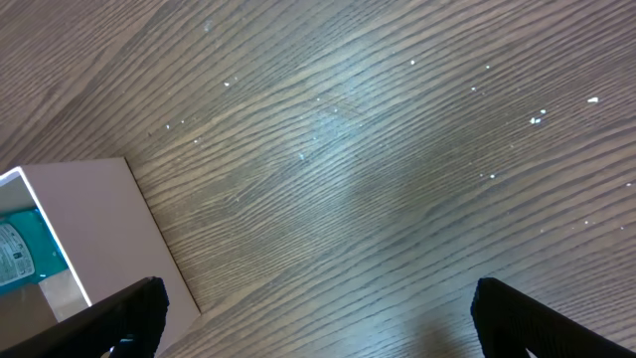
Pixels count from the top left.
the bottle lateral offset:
Left: 29.0 cm
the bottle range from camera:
32.6 cm
